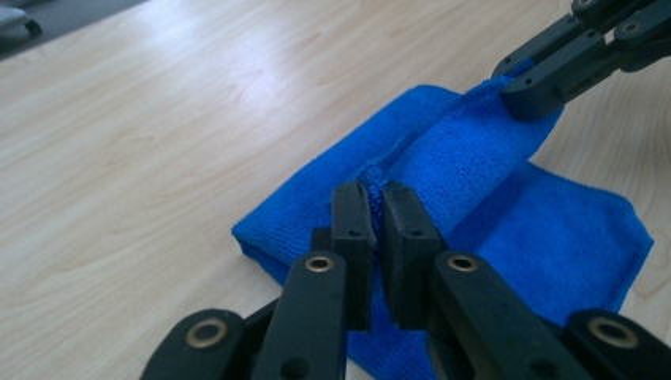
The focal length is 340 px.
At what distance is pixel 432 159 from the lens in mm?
127

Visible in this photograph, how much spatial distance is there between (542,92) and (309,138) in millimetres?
136

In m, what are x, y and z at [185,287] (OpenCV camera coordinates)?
(-0.075, 0.049, 0.171)

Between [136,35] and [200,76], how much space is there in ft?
0.331

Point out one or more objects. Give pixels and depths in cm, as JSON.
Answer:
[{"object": "blue cloth", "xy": [508, 214], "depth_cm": 18.2}]

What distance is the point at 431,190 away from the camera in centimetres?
11.8

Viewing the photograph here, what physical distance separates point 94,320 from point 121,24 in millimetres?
293

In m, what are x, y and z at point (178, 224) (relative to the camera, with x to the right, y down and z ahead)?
(-0.089, 0.019, 0.193)

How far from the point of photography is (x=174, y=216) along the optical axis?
7.73 inches

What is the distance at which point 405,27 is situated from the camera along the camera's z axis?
313mm

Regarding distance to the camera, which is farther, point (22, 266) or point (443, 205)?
point (22, 266)

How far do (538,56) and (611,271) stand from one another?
0.109m

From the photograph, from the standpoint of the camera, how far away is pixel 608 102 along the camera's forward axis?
246 mm

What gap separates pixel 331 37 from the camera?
1.004 ft

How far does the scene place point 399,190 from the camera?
0.320 feet

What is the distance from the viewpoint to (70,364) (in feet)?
0.495

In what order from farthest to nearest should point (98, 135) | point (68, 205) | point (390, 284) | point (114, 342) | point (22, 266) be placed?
1. point (98, 135)
2. point (68, 205)
3. point (22, 266)
4. point (114, 342)
5. point (390, 284)

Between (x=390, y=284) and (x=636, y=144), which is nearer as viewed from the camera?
(x=390, y=284)
